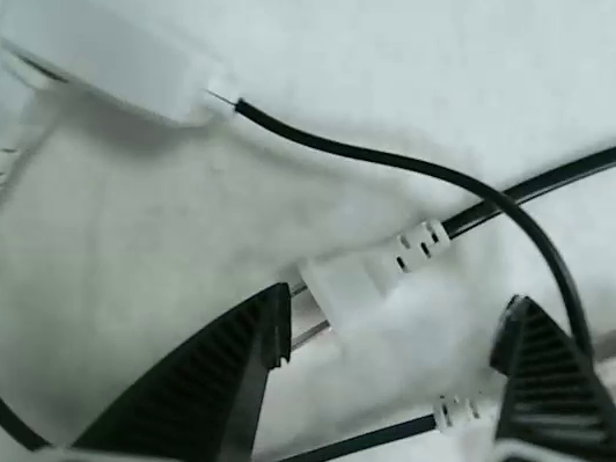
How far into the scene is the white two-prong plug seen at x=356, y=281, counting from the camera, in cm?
14.4 centimetres
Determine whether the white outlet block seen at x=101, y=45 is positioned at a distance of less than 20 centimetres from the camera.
Yes
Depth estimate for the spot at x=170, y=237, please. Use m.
0.156 metres
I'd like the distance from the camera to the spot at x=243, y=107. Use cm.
14.3 centimetres
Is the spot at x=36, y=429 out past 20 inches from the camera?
No
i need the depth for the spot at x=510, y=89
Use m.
0.134 metres
